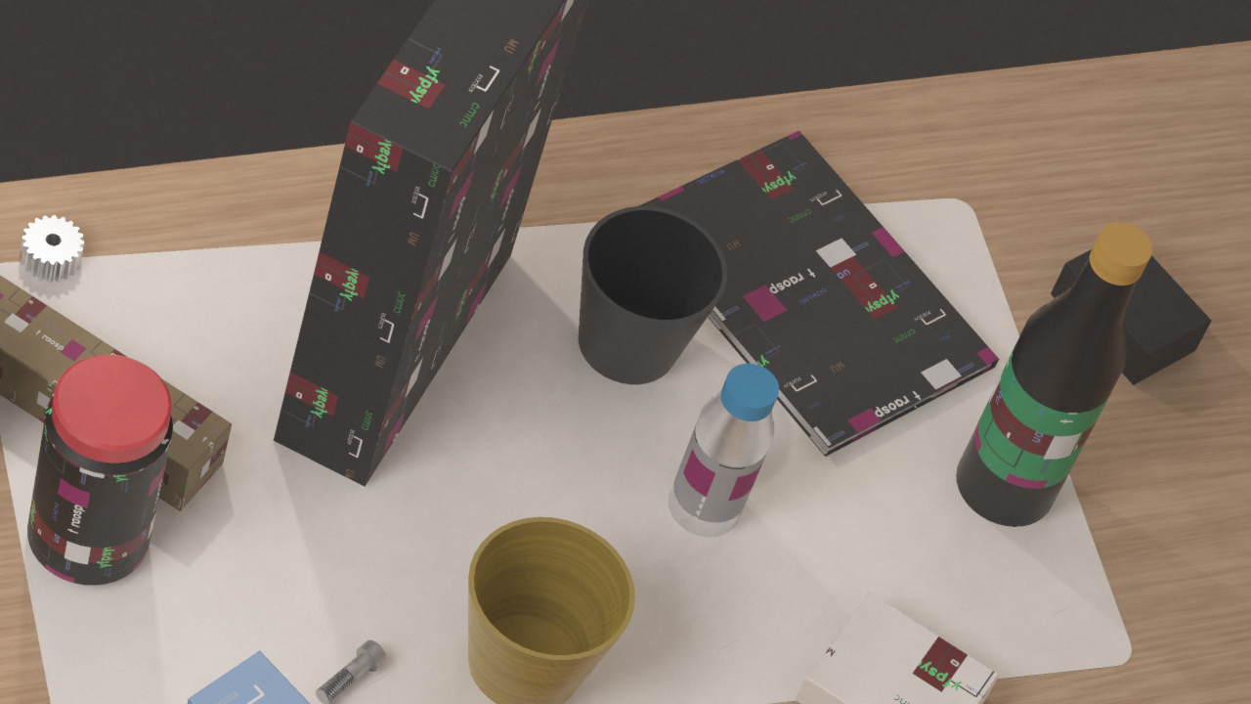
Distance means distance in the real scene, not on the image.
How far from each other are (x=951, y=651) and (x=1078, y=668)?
8.8 centimetres

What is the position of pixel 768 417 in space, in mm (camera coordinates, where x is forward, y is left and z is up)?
(2209, -79, -36)

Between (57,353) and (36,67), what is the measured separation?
1157mm

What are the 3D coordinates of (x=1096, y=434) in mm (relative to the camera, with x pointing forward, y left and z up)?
(2382, -280, -49)

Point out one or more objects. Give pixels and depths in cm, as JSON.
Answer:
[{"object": "bottle", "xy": [1054, 387], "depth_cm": 222.2}]

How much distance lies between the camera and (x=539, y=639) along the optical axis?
2208 millimetres

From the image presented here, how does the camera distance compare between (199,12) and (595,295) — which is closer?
(595,295)

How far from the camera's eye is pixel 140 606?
7.124ft

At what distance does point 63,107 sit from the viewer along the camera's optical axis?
10.855ft

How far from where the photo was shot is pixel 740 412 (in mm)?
2193

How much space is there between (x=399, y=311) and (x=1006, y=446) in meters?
0.377

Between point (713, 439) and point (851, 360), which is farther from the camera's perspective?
point (851, 360)

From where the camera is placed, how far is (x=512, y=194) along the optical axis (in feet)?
7.407

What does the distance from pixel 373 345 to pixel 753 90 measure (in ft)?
4.483

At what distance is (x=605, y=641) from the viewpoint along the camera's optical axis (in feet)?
7.093

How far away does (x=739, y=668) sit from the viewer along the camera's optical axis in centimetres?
222.9

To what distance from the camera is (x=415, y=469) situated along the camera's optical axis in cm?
226.3
